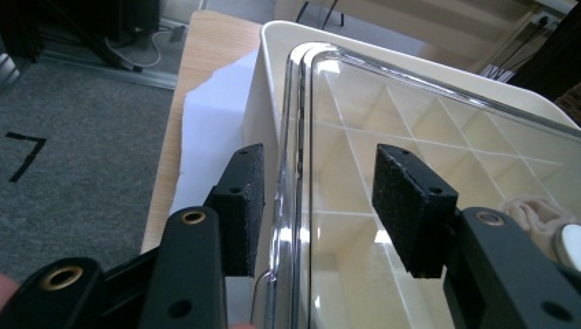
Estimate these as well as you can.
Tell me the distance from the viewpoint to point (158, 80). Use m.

1.153m

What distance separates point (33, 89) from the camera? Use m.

0.949m

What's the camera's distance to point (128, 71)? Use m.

1.131m

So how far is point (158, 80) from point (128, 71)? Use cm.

11.2cm

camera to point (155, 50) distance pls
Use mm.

1256mm

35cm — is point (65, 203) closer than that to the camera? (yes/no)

no

